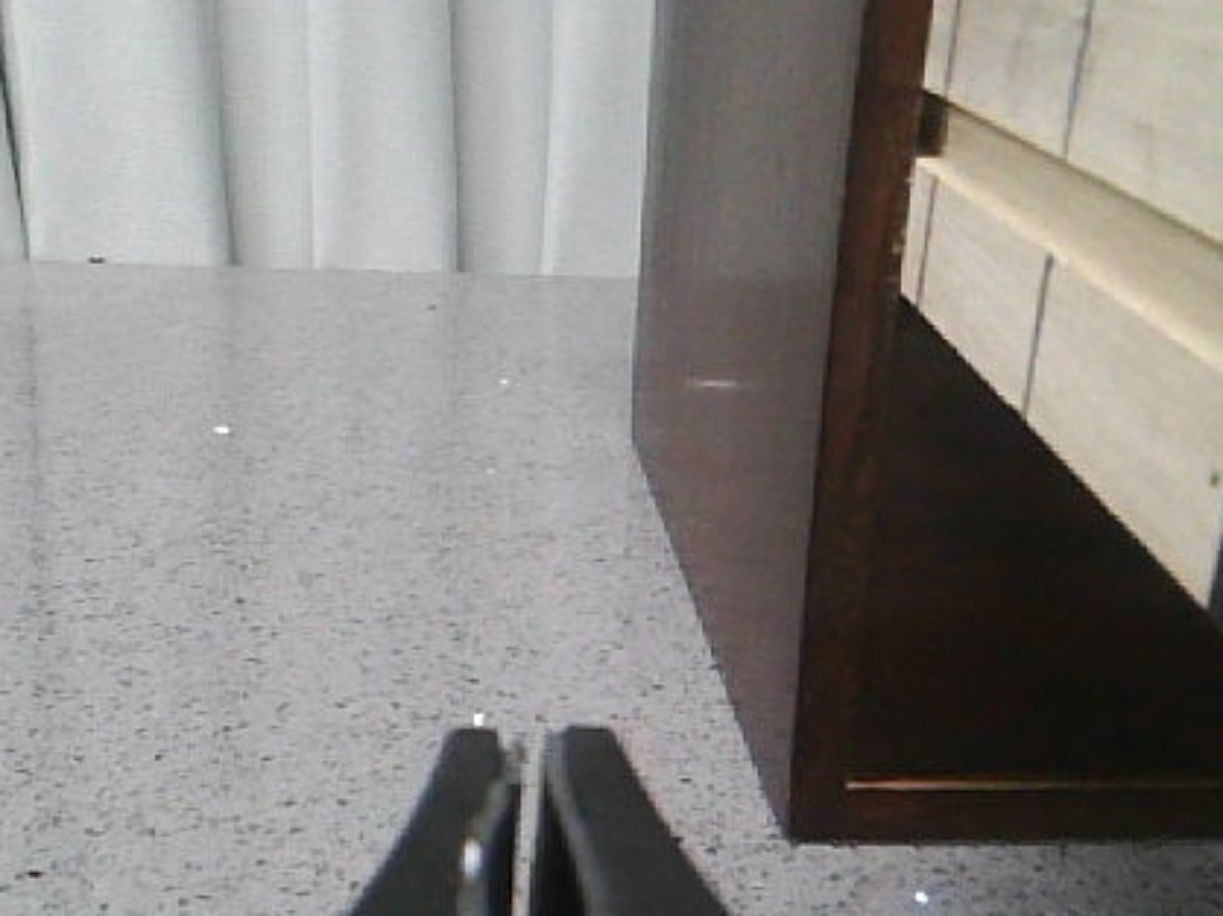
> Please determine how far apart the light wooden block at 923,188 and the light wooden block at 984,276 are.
0.033m
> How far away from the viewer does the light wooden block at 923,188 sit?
0.246m
